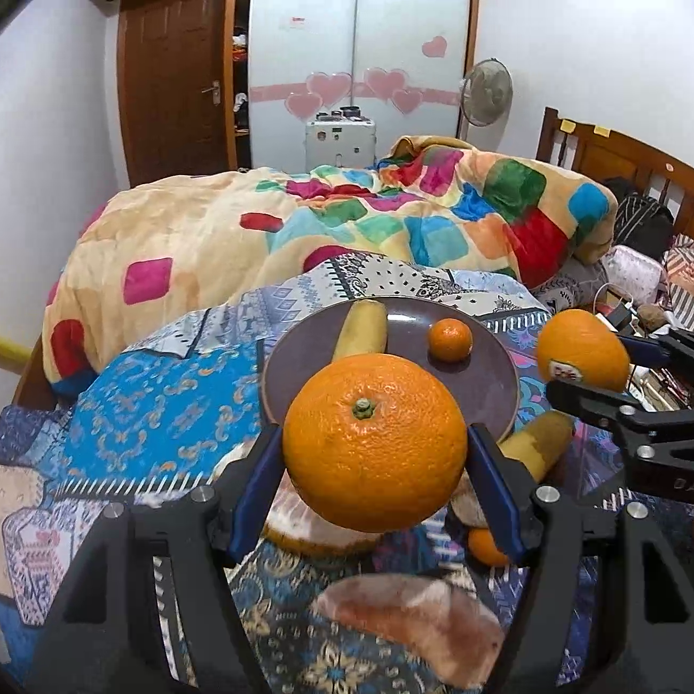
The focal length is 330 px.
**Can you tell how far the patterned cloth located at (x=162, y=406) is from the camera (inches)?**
Around 9.0 in

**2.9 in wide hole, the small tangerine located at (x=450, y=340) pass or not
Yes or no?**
Yes

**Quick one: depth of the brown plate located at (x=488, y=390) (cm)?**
Around 24.2 cm

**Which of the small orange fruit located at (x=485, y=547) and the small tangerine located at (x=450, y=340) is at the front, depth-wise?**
The small orange fruit

